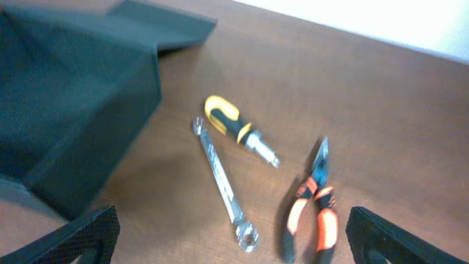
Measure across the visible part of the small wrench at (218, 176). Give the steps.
True size ≈ 16.0 cm
Endpoints: (192, 123), (253, 248)
Apparent size = √((253 - 192)² + (248 - 123)²) = 139 px
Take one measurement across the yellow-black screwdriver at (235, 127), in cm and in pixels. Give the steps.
True size ≈ 12.1 cm
Endpoints: (207, 99), (275, 167)
Apparent size = √((275 - 207)² + (167 - 99)²) = 96 px
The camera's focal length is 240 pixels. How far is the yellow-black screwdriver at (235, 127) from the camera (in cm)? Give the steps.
Distance from the camera = focal length × true size / apparent size = 240 × 12.1 / 96 = 30.2 cm
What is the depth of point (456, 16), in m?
0.48
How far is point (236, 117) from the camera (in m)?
0.29
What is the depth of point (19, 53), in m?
0.31
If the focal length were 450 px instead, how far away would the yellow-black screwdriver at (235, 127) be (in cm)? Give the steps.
Distance from the camera = focal length × true size / apparent size = 450 × 12.1 / 96 = 56.7 cm
